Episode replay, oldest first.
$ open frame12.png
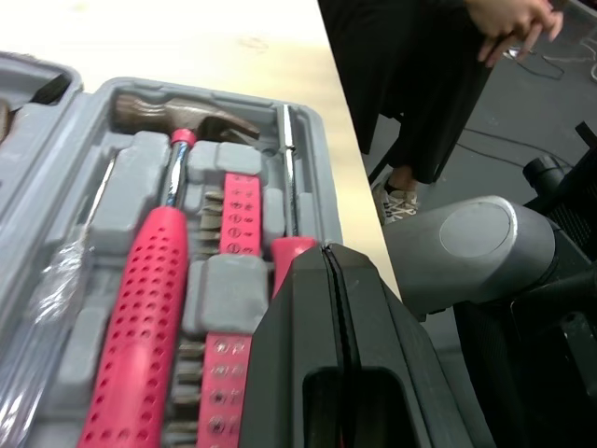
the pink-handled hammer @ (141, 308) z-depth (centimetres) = 12.4
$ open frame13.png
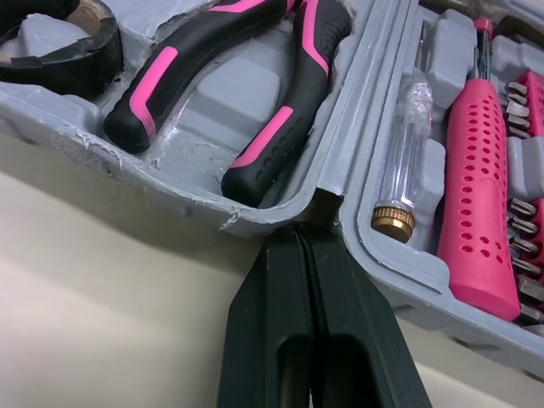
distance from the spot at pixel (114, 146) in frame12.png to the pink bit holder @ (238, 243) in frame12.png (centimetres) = 8.6
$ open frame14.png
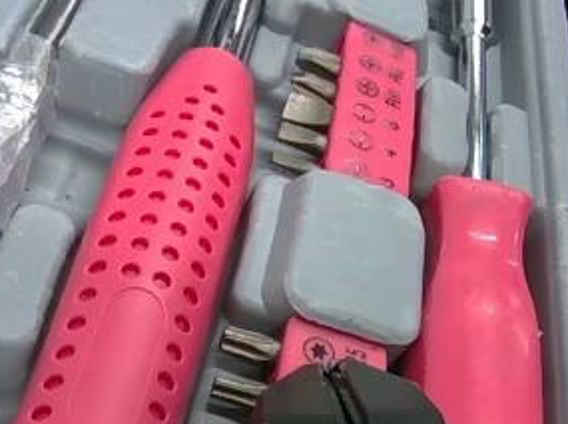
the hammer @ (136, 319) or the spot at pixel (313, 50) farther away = spot at pixel (313, 50)
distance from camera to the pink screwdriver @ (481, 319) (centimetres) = 12.7
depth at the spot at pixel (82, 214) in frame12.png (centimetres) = 15.0
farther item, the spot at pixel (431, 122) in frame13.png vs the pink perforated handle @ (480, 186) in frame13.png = spot at pixel (431, 122) in frame13.png
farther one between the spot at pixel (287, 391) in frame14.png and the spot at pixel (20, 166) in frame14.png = spot at pixel (20, 166) in frame14.png
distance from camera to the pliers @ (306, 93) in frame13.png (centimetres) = 10.6
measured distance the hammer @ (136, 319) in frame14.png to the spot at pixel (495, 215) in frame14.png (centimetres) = 7.0
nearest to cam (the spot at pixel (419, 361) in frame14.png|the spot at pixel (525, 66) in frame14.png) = spot at pixel (419, 361) in frame14.png
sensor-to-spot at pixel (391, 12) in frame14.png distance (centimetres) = 17.9
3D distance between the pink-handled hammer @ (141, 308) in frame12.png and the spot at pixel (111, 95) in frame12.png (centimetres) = 12.7
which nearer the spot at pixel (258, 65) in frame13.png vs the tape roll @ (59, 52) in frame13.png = tape roll @ (59, 52) in frame13.png
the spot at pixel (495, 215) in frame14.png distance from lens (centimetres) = 14.3
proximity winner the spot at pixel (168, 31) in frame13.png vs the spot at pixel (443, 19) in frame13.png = spot at pixel (168, 31) in frame13.png
